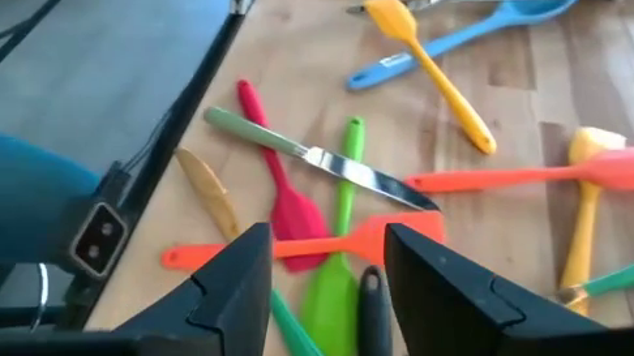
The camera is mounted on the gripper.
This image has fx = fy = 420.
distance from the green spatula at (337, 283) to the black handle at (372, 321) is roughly 3.4 centimetres
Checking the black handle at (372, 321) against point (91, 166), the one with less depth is the black handle at (372, 321).
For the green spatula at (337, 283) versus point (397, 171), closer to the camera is the green spatula at (337, 283).
